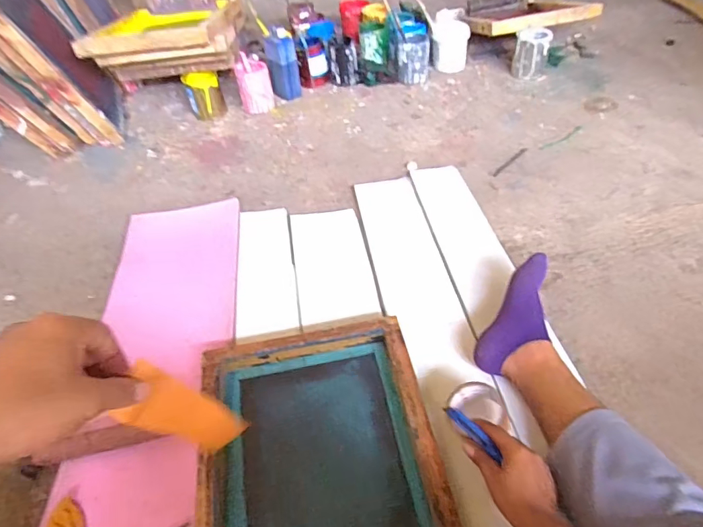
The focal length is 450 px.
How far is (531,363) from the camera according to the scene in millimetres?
688

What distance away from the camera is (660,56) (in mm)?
1414

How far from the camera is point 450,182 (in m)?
1.117

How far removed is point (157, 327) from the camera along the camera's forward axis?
0.890 m

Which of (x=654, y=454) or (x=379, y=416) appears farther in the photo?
(x=379, y=416)

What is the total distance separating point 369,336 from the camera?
80.6cm

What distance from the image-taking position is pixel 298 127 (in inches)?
53.11

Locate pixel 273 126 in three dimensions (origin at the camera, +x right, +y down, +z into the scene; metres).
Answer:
(-0.235, -0.411, 1.364)

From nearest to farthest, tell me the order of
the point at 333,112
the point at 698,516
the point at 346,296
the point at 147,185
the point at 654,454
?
the point at 698,516 → the point at 654,454 → the point at 346,296 → the point at 147,185 → the point at 333,112

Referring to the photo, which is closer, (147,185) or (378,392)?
(378,392)

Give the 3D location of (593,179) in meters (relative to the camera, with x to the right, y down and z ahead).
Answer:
(0.582, -0.202, 1.093)

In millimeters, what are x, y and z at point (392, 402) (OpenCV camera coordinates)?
(67, 229, 740)

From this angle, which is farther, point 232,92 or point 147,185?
point 232,92

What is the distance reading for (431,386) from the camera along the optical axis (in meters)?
0.771

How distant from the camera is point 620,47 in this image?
1484 mm

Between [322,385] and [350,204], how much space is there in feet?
1.568

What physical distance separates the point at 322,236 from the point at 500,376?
49.8 cm

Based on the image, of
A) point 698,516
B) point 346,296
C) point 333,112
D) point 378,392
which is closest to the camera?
point 698,516

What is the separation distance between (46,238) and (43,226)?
4.9 cm

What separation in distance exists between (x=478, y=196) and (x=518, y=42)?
0.602m

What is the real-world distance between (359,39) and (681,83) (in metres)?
0.938

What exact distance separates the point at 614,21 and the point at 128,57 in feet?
5.132

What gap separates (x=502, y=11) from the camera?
5.224 ft
